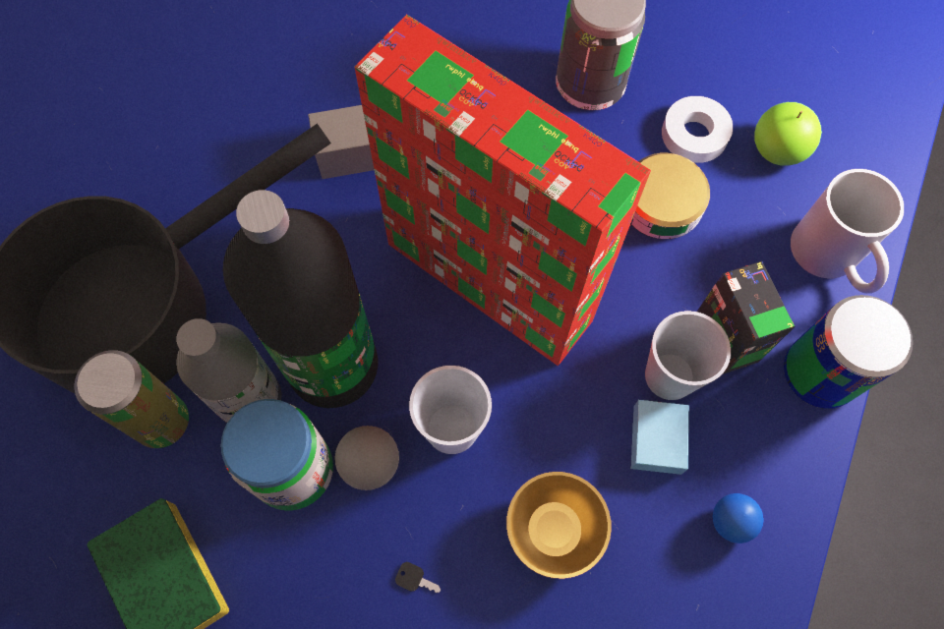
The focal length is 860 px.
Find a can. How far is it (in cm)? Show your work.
Pixel: (671, 197)
Opposite edges: (666, 238), (677, 154)
Span in the image = sqrt((677 - 666)^2 + (238 - 154)^2) = 85 px
Real span ≈ 8.8 cm
Depth = focal length * real span / span in the image = 860 * 8.8 / 85 = 89.0 cm
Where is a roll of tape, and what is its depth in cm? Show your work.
Pixel: (704, 116)
Opposite edges: (667, 115), (727, 141)
Span in the image = sqrt((727 - 667)^2 + (141 - 115)^2) = 65 px
Real span ≈ 6.9 cm
Depth = focal length * real span / span in the image = 860 * 6.9 / 65 = 91.3 cm
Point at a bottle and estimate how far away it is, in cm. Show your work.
Pixel: (301, 300)
Opposite edges: (254, 329), (350, 264)
Span in the image = sqrt((350 - 254)^2 + (329 - 264)^2) = 116 px
Real span ≈ 8.5 cm
Depth = focal length * real span / span in the image = 860 * 8.5 / 116 = 63.0 cm
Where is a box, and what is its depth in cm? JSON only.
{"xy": [747, 314], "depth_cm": 74.2}
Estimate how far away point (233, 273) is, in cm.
58.8
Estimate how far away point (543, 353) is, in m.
0.826
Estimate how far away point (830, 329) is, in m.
0.727
